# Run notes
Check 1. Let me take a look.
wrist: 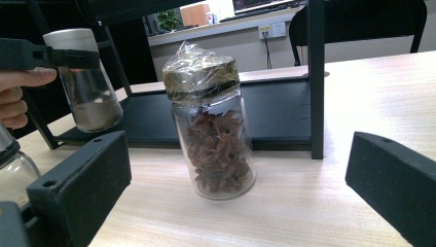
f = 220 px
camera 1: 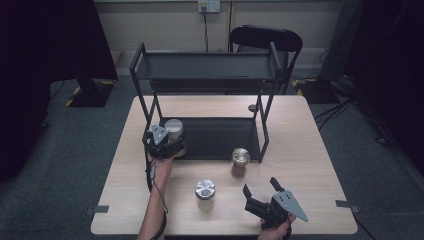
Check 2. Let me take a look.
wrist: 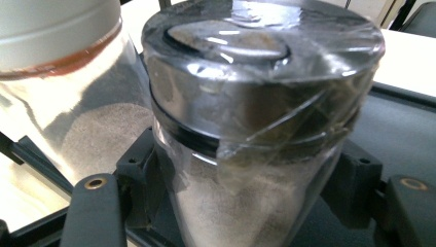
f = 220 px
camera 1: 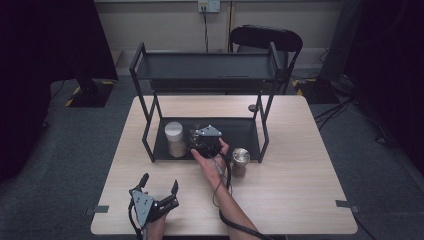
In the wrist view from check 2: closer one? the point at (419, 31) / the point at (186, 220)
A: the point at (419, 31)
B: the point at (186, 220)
B
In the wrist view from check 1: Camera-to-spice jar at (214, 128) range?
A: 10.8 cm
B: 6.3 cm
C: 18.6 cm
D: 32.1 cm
C
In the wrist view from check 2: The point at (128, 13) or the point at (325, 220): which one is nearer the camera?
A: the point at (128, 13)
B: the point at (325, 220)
B
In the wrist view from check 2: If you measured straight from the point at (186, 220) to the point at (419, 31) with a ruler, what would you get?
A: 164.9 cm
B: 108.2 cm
B
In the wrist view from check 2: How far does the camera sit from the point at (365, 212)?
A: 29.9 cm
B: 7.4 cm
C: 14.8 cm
B
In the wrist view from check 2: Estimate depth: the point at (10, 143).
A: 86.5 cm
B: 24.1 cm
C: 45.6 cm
B
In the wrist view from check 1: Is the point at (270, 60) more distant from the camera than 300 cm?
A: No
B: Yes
A
